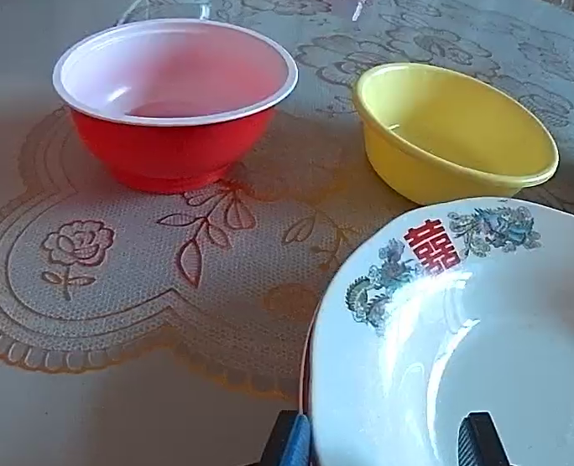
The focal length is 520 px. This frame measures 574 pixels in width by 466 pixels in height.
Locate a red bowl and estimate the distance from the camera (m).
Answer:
(174, 99), 0.281 m

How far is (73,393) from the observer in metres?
0.16

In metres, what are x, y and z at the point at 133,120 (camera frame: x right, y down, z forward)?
(-0.059, -0.043, 0.189)

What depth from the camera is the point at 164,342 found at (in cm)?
18.3

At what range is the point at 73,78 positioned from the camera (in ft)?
0.73

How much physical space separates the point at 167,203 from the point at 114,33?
0.331 ft

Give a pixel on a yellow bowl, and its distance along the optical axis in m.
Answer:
[454,132], 0.302 m

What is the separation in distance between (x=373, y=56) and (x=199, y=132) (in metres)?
0.25

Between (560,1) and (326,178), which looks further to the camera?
(560,1)

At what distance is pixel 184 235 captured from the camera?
0.22m

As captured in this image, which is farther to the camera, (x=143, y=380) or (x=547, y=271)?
(x=547, y=271)

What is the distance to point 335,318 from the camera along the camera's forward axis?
0.498 feet

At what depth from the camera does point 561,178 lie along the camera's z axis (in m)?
0.31

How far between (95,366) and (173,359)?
2.9cm

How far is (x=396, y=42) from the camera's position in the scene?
0.43 meters

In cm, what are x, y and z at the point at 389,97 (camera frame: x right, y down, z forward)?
(5.7, -7.9, 28.9)

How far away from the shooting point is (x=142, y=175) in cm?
22.3

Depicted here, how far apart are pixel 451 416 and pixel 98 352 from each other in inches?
5.01

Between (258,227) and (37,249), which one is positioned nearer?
(37,249)
